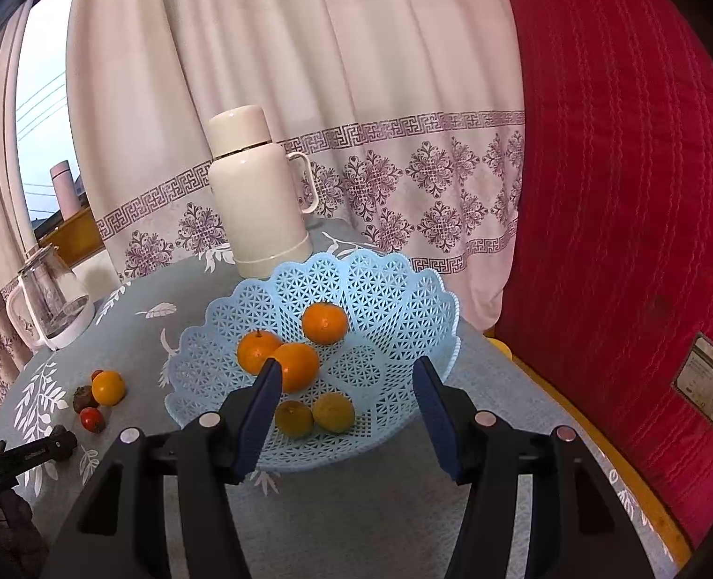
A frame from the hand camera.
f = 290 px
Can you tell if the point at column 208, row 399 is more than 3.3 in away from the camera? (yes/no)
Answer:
Yes
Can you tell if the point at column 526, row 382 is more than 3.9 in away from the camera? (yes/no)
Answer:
Yes
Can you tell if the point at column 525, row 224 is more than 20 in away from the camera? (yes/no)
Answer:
Yes
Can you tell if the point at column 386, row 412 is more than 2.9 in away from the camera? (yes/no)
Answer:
Yes
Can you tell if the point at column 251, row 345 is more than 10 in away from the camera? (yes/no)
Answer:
No
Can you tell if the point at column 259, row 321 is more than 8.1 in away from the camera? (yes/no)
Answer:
Yes
